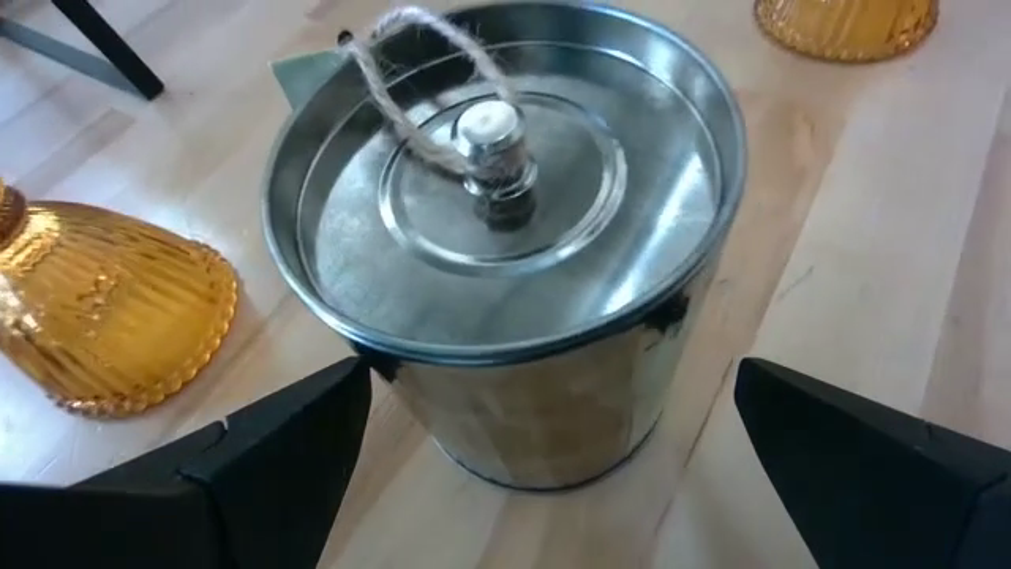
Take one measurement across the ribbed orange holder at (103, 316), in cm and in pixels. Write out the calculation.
Actual span ≈ 6.0 cm
Opposite edges: (68, 406), (138, 220)
Apparent span = √((138 - 68)² + (406 - 220)²) = 199 px
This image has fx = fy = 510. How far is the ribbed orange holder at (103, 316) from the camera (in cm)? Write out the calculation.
Depth = focal length · actual span / apparent span = 510 · 6.0 / 199 = 15.4 cm
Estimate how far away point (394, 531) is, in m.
0.14
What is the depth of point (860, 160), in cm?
18.4
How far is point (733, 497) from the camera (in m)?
0.13
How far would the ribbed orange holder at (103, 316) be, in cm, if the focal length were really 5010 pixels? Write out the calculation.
Depth = focal length · actual span / apparent span = 5010 · 6.0 / 199 = 151.1 cm
